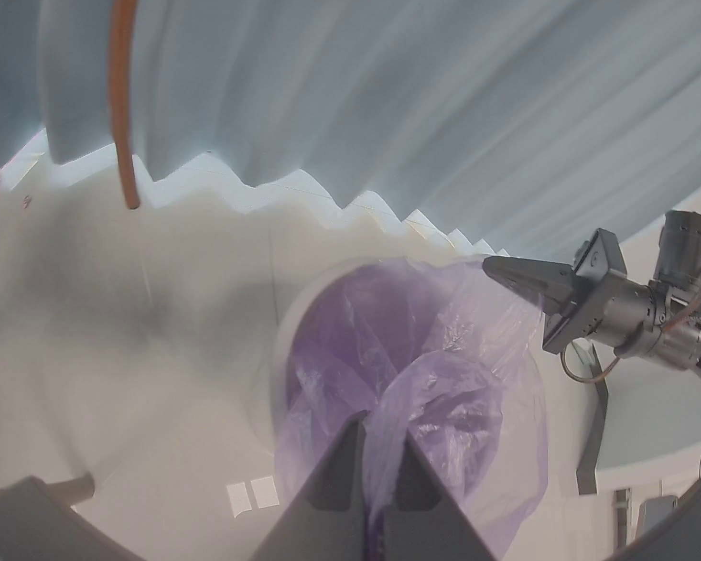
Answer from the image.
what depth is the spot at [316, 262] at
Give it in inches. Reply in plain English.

The range from the camera to the spot at [316, 262] is 19.6 inches.

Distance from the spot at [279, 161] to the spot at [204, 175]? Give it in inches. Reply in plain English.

In the real scene, the spot at [204, 175] and the spot at [279, 161] are separated by 6.5 inches, point to point.

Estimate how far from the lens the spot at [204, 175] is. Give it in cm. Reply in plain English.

Looking through the camera, the spot at [204, 175] is about 44.8 centimetres away.

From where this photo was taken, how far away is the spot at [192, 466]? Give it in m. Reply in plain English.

Measured from the camera, the spot at [192, 466] is 0.235 metres away.

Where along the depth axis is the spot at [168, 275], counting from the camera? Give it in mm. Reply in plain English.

Relative to the camera, the spot at [168, 275] sits at a depth of 336 millimetres.

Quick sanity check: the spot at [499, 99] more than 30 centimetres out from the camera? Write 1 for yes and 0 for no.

1

